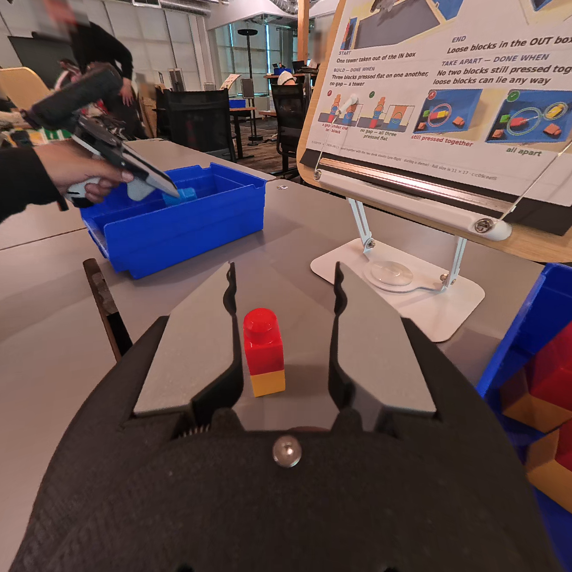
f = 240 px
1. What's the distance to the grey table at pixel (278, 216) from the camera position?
The grey table at pixel (278, 216) has a depth from the camera of 57.5 centimetres.
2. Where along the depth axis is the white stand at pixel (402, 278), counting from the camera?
The distance from the camera to the white stand at pixel (402, 278) is 36.6 centimetres.
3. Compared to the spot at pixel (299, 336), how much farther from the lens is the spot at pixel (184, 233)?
With the spot at pixel (299, 336) set to zero depth, the spot at pixel (184, 233) sits at 10.1 centimetres.
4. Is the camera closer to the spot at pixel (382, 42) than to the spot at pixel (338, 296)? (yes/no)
no
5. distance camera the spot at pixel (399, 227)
The photo places the spot at pixel (399, 227) at a depth of 52.5 centimetres.
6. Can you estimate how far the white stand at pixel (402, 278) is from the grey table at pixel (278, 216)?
The distance from the grey table at pixel (278, 216) to the white stand at pixel (402, 278) is 32.5 centimetres.
